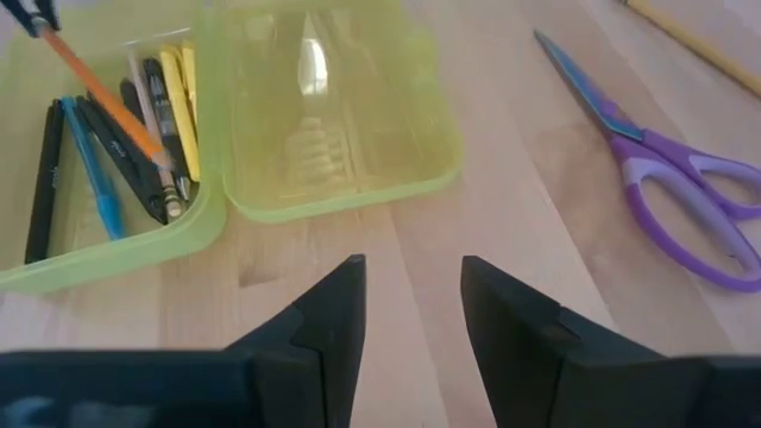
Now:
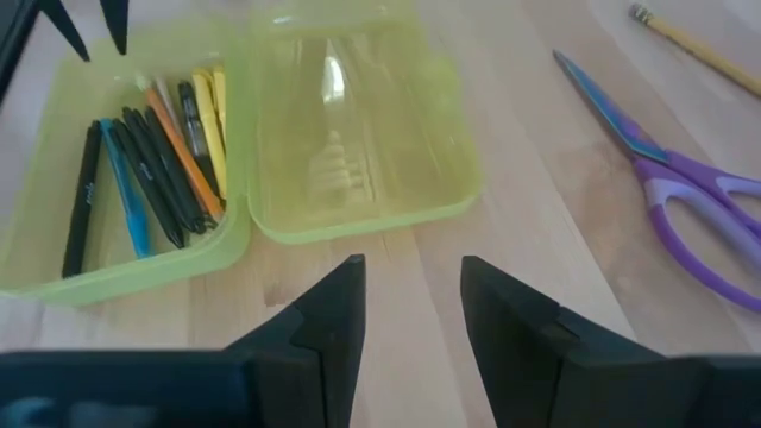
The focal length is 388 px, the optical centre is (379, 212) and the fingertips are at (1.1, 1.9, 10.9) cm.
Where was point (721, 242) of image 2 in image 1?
[694, 220]
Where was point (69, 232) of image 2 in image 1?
[32, 216]
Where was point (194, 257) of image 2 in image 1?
[166, 238]
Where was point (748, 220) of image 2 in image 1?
[720, 199]
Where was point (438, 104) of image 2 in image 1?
[416, 78]
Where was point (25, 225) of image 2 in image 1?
out of view
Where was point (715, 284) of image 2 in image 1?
[687, 261]
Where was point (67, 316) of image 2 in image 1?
[28, 304]
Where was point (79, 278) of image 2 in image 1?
[40, 264]
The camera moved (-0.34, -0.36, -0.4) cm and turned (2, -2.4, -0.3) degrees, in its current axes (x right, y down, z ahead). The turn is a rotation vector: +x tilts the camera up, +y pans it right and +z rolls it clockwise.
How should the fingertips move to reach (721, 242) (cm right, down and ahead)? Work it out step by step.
Same point in image 1: (694, 220)
Lens distortion: small
Without the rotation = (694, 220) rotated by (-2, 2.4, 0.3) degrees = (722, 236)
Shift in y = 236 - 242 = -6 px, too small to triangulate
Depth by eye ~ 20.6 cm
Right of the camera ~ 18.5 cm
Down from the camera ~ 1.6 cm
From the fingertips = (right, down, depth) - fingertips = (18.5, 1.6, 20.6) - (1.1, 1.9, 10.9) = (17.4, -0.3, 9.7) cm
If I closed now, would that point be between the fingertips? no
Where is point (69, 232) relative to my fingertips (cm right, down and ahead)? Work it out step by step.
Same point in image 1: (32, 216)
Lens distortion: small
Without the rotation = (32, 216) rotated by (-2, 2.4, 0.3) degrees = (60, 227)
Shift in x = 60 - 69 = -9 px, too small to triangulate
Depth by eye ~ 25.4 cm
Right of the camera ~ -20.6 cm
Down from the camera ~ 1.3 cm
From the fingertips = (right, down, depth) - fingertips = (-20.6, 1.3, 25.4) - (1.1, 1.9, 10.9) = (-21.7, -0.6, 14.5) cm
If I closed now, would that point be between the fingertips? no
